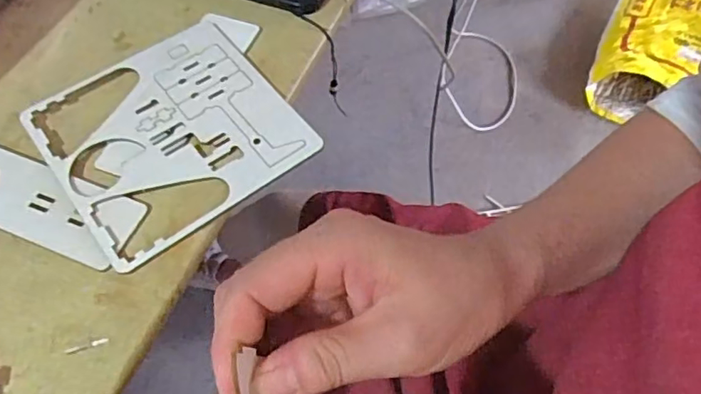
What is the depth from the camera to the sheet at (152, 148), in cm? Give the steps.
Edges: (72, 205), (269, 81)
True size across the line of sight ≈ 14.9 cm
Size in pixels = sqrt((269 - 72)^2 + (205 - 81)^2) = 233 px
Focal length ≈ 570 px
Distance = focal length * true size / size in pixels = 570 * 14.9 / 233 = 36.5 cm
